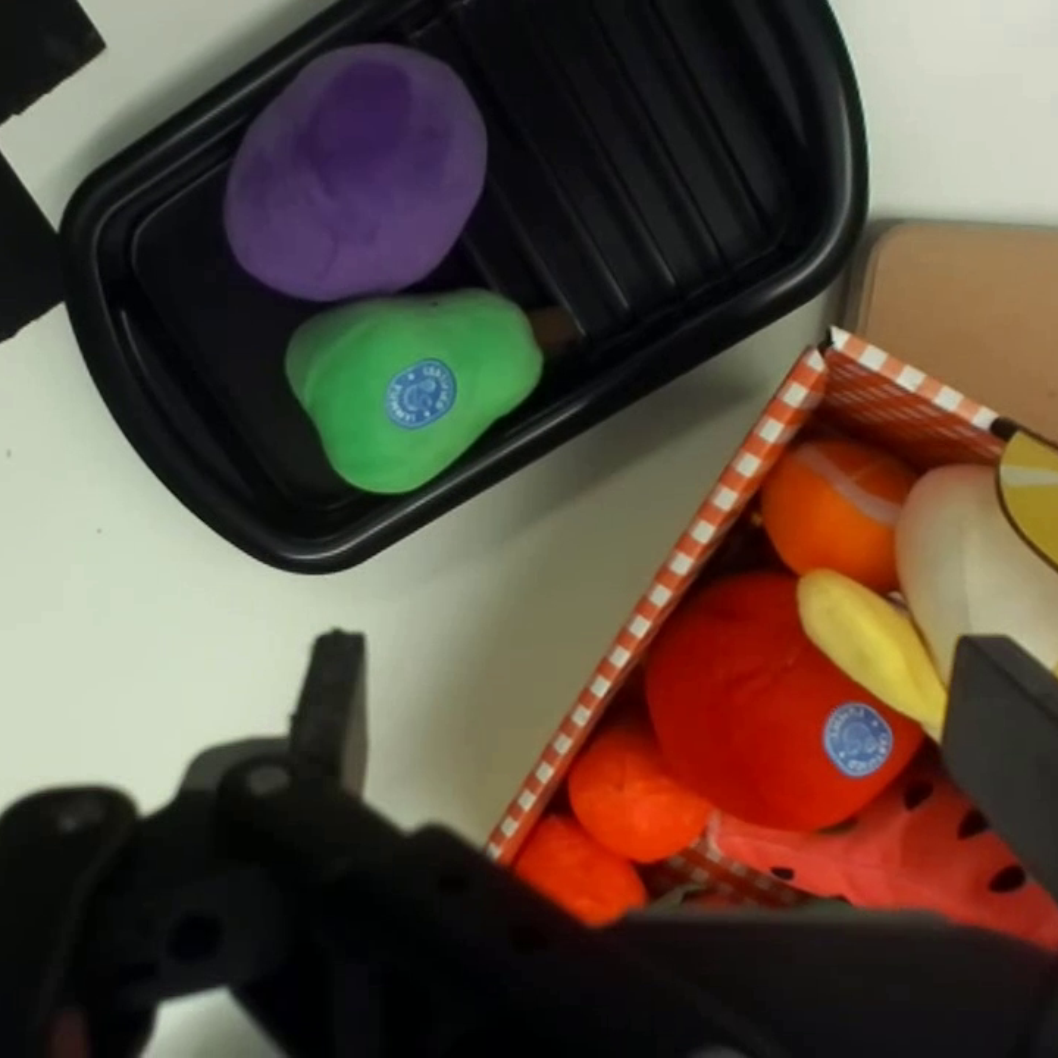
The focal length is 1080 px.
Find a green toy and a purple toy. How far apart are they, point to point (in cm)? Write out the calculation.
Green toy: at (416, 369), depth ≈ 32.6 cm
Purple toy: at (357, 174), depth ≈ 30.4 cm
Offset in the image plane ≈ 5.4 cm
Depth offset = 32.6 - 30.4 = 2.2 cm
Distance = √(offset in the image plane² + depth offset²) = √(5.4² + 2.2²) = 5.8 cm
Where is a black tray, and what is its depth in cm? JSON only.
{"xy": [670, 210], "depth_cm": 35.9}
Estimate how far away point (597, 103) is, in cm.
35.2
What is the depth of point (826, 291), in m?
0.365
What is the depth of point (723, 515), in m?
0.285
